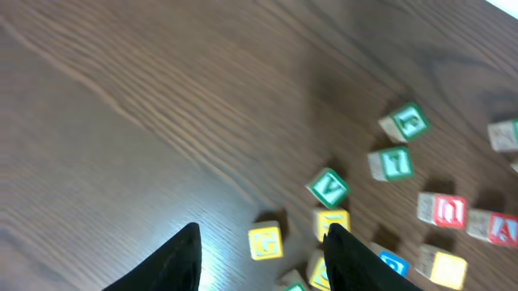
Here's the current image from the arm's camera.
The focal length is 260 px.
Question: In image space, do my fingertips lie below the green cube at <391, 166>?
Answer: Yes.

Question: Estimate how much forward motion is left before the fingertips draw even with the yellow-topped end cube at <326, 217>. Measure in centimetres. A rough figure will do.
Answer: Approximately 13 cm.

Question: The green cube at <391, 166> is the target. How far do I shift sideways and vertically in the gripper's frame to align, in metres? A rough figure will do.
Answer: Right 0.13 m; down 0.06 m.

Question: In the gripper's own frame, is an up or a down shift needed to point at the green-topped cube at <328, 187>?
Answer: Down.

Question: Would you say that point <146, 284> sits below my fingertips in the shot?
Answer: Yes.

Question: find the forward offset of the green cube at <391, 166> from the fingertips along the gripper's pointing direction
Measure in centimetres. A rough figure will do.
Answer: Approximately 16 cm.

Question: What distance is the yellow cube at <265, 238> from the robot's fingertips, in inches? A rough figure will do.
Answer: Approximately 7 in.

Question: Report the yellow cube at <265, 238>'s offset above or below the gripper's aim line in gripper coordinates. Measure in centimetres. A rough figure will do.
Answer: Down 13 cm.

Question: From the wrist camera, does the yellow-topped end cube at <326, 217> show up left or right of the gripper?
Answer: Right.

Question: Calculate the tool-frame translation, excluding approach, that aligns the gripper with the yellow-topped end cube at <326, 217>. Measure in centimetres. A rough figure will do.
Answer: Right 7 cm; down 11 cm.

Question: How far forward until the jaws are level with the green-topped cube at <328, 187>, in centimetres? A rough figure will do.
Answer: Approximately 15 cm.

